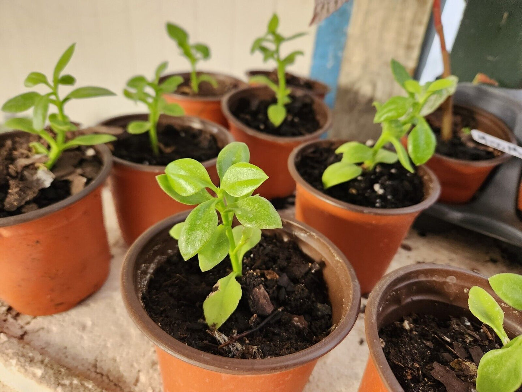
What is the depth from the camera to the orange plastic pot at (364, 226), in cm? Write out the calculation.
Edge pixels: (289, 156), (404, 238)
Physical size across the view ~ 9.4 cm
Size in the image = sqrt((404 - 289)**2 + (238 - 156)**2) = 141 px
Focal length ~ 420 px
Distance from the camera = focal length * physical size / size in the image = 420 * 9.4 / 141 = 28.0 cm
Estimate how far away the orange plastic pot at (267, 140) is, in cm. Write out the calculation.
Edge pixels: (269, 87), (269, 199)
Physical size across the view ~ 9.8 cm
Size in the image = 199 - 87 = 112 px
Distance from the camera = focal length * physical size / size in the image = 420 * 9.8 / 112 = 36.8 cm
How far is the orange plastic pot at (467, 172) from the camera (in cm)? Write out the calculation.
Edge pixels: (463, 105), (463, 203)
Physical size across the view ~ 7.6 cm
Size in the image = 203 - 105 = 98 px
Distance from the camera = focal length * physical size / size in the image = 420 * 7.6 / 98 = 32.6 cm
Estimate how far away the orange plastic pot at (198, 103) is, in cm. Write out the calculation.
Edge pixels: (161, 79), (245, 84)
Physical size across the view ~ 8.4 cm
Size in the image = sqrt((245 - 161)**2 + (84 - 79)**2) = 84 px
Distance from the camera = focal length * physical size / size in the image = 420 * 8.4 / 84 = 42.0 cm
